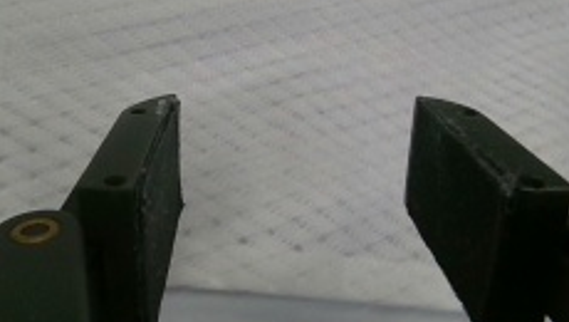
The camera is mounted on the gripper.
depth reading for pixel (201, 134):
15.8 cm.
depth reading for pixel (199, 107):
16.1 cm.
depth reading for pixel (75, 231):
6.8 cm.
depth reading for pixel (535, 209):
7.7 cm.
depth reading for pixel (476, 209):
8.6 cm.
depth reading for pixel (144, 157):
8.0 cm.
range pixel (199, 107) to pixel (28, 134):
4.9 cm.
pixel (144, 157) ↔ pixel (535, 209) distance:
5.6 cm.
